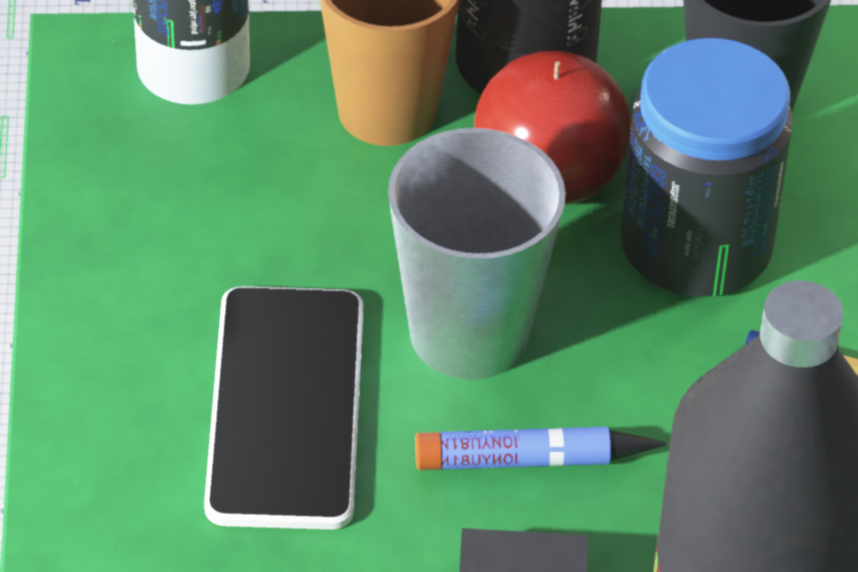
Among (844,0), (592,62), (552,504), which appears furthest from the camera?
(844,0)

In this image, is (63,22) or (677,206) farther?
(63,22)

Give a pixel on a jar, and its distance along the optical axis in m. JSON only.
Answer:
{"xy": [706, 167], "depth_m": 1.608}

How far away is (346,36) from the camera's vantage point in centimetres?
168.3

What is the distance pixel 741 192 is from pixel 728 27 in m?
0.11

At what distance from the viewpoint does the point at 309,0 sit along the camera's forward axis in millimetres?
3017

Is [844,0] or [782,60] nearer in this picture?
[782,60]

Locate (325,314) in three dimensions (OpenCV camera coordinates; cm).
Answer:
(-5.1, 1.4, 165.9)

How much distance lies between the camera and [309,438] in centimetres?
160.8

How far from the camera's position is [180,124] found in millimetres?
1753

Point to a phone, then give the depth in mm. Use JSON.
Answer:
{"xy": [285, 408], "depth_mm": 1619}

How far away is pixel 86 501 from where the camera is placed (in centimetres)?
159.0

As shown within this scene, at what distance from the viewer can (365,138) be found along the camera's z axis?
1.75 m

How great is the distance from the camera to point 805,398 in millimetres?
1279

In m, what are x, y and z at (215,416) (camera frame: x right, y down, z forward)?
(-0.103, 0.063, 1.615)

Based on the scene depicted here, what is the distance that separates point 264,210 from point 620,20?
0.776 feet

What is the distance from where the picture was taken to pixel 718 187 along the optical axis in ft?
5.30

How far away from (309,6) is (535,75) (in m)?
1.35

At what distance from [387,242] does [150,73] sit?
0.16 m
